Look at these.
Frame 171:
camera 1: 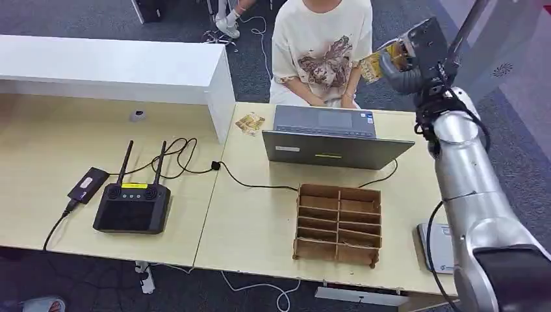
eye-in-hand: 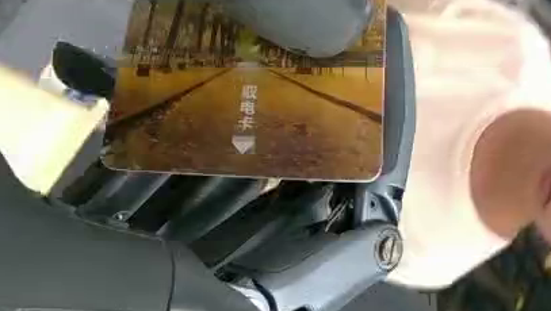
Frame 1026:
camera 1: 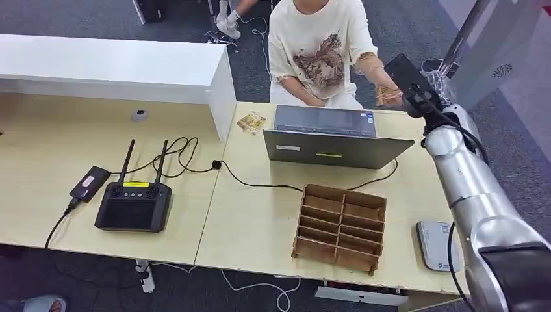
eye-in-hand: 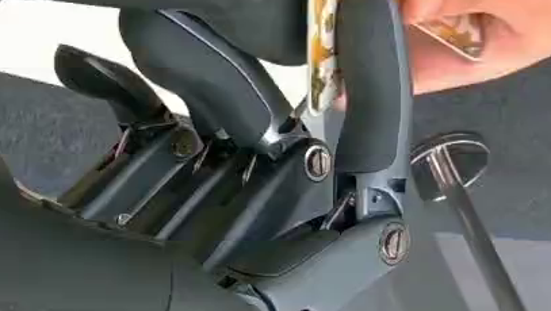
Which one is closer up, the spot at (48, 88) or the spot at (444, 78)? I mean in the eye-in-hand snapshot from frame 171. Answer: The spot at (48, 88) is closer.
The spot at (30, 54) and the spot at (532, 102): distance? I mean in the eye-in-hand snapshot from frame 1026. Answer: ~1812mm
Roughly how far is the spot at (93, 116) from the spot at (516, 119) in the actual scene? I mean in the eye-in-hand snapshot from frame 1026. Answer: They're about 1379mm apart.
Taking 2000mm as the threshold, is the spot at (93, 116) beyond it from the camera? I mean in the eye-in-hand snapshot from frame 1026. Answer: nope
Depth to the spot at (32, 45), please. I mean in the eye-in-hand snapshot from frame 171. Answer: That's 508mm.
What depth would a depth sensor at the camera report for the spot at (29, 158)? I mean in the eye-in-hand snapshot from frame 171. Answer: Close to 571mm.
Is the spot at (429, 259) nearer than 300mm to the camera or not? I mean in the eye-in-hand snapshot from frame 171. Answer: nope
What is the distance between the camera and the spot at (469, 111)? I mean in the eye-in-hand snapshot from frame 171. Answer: 708mm or so.
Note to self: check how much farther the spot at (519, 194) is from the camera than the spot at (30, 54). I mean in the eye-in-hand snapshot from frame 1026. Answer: Looks like 1921mm.
